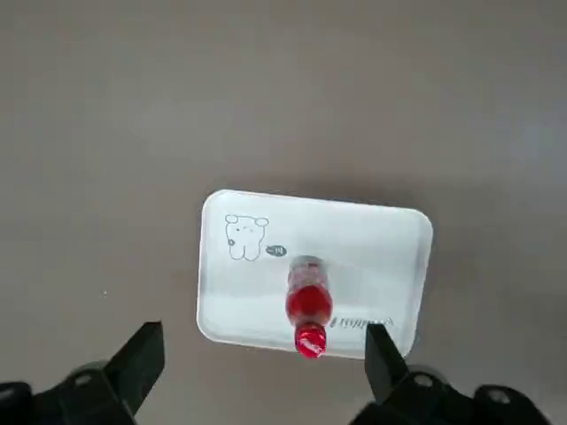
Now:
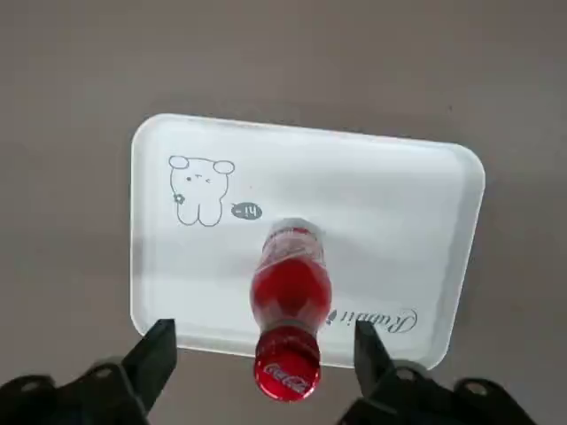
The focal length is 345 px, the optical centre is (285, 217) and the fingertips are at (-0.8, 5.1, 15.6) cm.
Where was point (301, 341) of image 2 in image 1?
[317, 328]
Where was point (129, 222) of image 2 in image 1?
[198, 258]
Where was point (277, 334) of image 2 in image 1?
[304, 325]
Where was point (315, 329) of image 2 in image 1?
[324, 325]
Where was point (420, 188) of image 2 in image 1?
[390, 236]
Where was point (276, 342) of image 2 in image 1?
[304, 328]
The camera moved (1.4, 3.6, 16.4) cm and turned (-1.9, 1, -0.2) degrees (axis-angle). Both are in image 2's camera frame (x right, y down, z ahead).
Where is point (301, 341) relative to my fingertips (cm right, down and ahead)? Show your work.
Match in image 1: (317, 328)
Lens distortion: small
With the camera's turn undone = (317, 328) rotated by (1.9, -1, 0.2) degrees = (310, 315)
Parallax in y = 315 - 341 = -26 px
Pixels from centre = 315 - 217 = 98 px
Depth = (focal length * move down - pixels from centre * move ahead) / parallax = (345 * 3.6 - 98 * 16.4) / (-26) = (1242 - 1607.2) / (-26) = -365.2 / (-26) = 14.0 cm
Right of the camera = (x - centre x) * depth / focal length = (301 - 285) * 14.0 / 345 = 0.6 cm
Down from the camera = (y - centre y) * depth / focal length = (341 - 217) * 14.0 / 345 = 5.0 cm
Offset = (right, down, depth) - fingertips = (0.6, 5.0, 14.0) - (-0.8, 5.1, 15.6) = (1.4, -0.1, -1.6) cm
Would the fingertips close on that exact spot? yes
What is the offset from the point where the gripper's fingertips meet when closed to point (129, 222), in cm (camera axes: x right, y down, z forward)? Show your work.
Match in image 1: (198, 258)
Lens distortion: small
With the camera's turn undone = (198, 258) rotated by (1.9, -1, 0.2) degrees = (192, 246)
Parallax in x = 192 - 129 = 63 px
Pixels from centre = 192 - 285 = -93 px
Depth = (focal length * move right - pixels from centre * move ahead) / parallax = (345 * 1.4 - (-93) * 16.4) / 63 = (483 - (-1525.2)) / 63 = 2008.2 / 63 = 31.9 cm
Right of the camera = (x - centre x) * depth / focal length = (129 - 285) * 31.9 / 345 = -14.4 cm
Down from the camera = (y - centre y) * depth / focal length = (222 - 217) * 31.9 / 345 = 0.5 cm
Offset = (right, down, depth) - fingertips = (-14.4, 0.5, 31.9) - (-0.8, 5.1, 15.6) = (-13.6, -4.6, 16.3) cm
Would the fingertips close on that exact spot? no
